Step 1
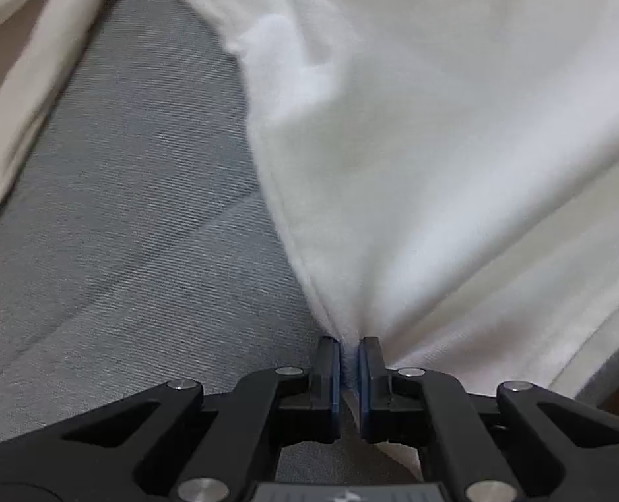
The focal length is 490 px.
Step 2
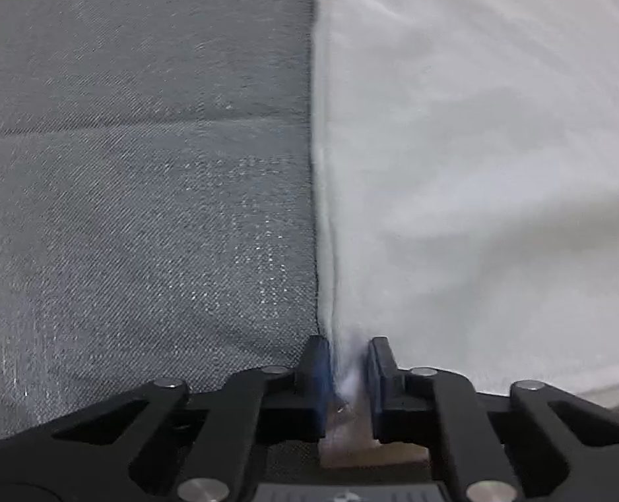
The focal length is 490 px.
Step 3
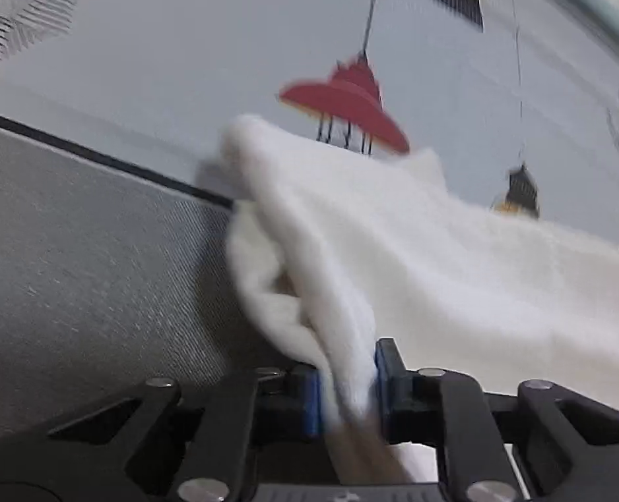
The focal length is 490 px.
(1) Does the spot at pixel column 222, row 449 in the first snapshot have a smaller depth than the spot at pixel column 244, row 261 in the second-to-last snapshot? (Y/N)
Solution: Y
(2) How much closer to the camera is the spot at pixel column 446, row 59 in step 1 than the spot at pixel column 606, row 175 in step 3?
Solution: 17.5 cm
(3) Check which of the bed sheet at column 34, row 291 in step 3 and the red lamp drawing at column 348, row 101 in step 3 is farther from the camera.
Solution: the red lamp drawing
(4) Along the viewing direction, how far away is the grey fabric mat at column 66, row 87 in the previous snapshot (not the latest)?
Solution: about 17.7 cm
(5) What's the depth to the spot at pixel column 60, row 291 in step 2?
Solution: about 16.4 cm
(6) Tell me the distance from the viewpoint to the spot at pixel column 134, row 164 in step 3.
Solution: about 19.5 cm
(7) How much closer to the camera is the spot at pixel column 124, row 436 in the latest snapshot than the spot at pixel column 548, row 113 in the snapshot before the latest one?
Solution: 12.8 cm
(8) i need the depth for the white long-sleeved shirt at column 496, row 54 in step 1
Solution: about 19.0 cm
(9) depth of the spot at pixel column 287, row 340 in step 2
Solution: about 17.4 cm
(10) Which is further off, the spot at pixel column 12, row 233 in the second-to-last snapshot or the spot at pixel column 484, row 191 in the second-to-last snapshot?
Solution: the spot at pixel column 484, row 191 in the second-to-last snapshot
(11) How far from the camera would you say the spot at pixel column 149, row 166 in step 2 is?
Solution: about 17.7 cm
